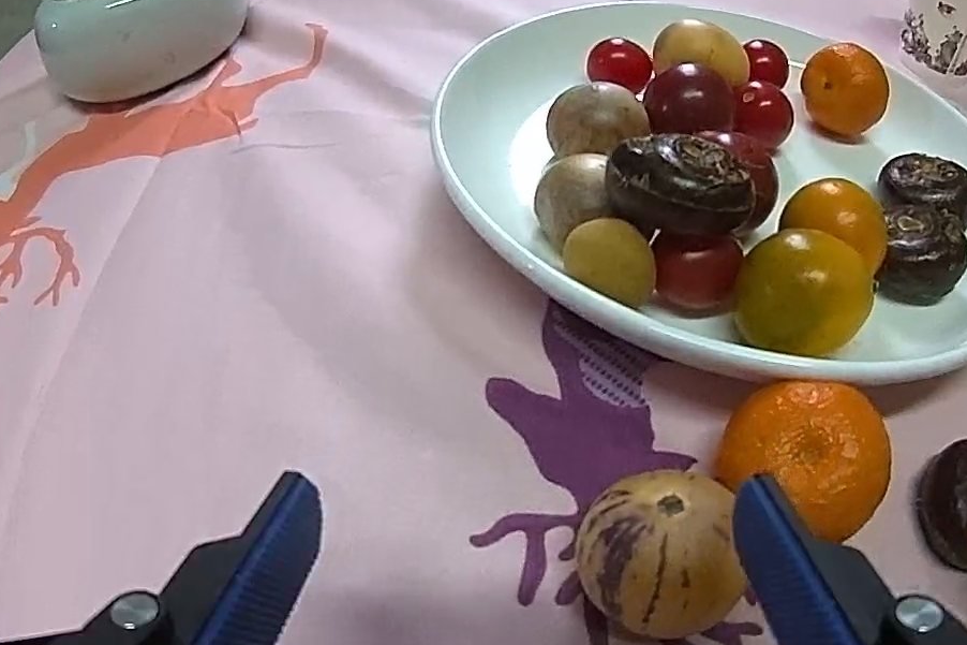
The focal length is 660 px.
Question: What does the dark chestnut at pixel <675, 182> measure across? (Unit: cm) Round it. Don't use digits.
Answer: four centimetres

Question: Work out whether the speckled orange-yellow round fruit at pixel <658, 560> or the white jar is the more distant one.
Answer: the white jar

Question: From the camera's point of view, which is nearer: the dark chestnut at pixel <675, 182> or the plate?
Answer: the dark chestnut

